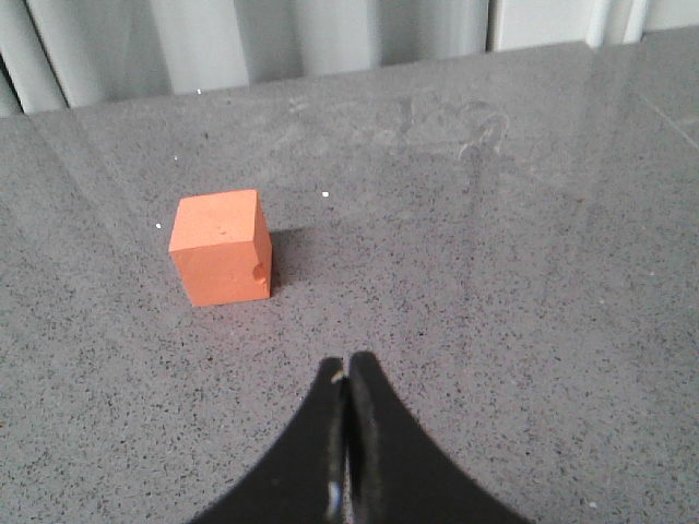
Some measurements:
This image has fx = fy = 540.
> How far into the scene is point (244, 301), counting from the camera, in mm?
411 mm.
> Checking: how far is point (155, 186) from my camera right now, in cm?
The depth is 53.2 cm.
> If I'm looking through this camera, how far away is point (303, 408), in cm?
It's 8.9 cm away.
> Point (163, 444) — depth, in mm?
The camera is 333 mm from point (163, 444).
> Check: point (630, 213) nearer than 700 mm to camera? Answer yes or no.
Yes
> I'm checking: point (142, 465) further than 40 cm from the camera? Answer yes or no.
No
